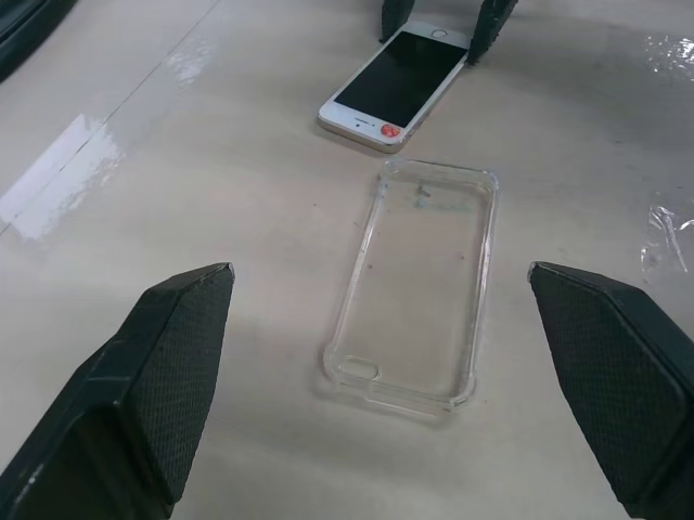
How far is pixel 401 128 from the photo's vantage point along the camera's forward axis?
0.745ft

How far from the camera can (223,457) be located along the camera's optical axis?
0.459 ft

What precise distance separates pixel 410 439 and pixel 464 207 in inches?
4.22

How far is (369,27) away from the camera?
11.31 inches

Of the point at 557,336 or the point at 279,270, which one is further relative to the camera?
the point at 279,270

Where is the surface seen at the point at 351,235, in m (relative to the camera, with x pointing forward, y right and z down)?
(0.194, 0.002, -0.012)

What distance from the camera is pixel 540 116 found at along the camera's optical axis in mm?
230

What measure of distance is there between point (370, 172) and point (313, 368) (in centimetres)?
10.4

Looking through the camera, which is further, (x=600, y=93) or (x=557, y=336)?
(x=600, y=93)

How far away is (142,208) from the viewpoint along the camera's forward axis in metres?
0.211

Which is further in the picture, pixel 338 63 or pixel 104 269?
pixel 338 63

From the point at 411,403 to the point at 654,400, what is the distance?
0.322 feet

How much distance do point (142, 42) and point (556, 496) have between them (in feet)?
1.141

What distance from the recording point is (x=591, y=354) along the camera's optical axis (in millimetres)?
75

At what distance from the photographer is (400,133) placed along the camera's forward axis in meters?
0.225

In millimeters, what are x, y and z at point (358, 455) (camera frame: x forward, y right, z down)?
(143, 4, 65)

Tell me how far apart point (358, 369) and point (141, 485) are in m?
0.103

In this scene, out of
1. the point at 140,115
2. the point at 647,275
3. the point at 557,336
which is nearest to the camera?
the point at 557,336

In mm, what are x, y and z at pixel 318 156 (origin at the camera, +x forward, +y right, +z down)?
(223, -15, -55)

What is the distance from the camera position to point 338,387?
0.156 metres

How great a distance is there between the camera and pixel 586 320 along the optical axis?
77 mm

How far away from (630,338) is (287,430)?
4.49 inches

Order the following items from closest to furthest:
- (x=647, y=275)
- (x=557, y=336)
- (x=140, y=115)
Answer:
1. (x=557, y=336)
2. (x=647, y=275)
3. (x=140, y=115)
